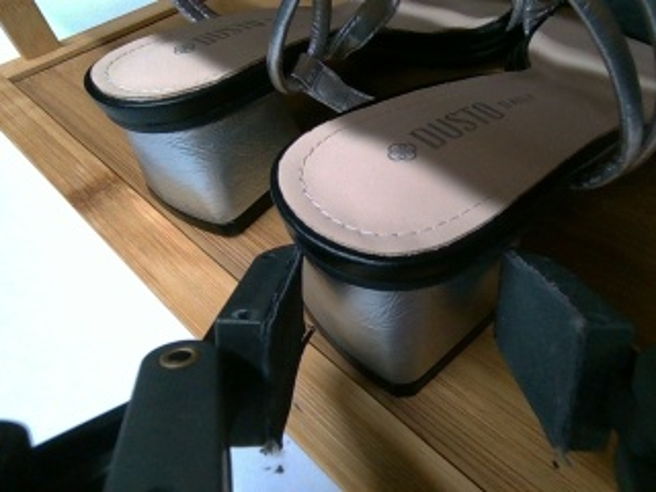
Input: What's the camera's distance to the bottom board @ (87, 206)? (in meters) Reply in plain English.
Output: 0.177 m or so.
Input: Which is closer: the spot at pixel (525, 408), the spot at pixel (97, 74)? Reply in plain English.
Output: The spot at pixel (525, 408).
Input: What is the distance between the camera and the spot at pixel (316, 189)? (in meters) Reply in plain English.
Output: Roughly 0.092 m.
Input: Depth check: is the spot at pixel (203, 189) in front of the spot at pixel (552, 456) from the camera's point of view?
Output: Nope.
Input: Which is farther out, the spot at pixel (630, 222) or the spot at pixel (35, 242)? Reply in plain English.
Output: the spot at pixel (35, 242)
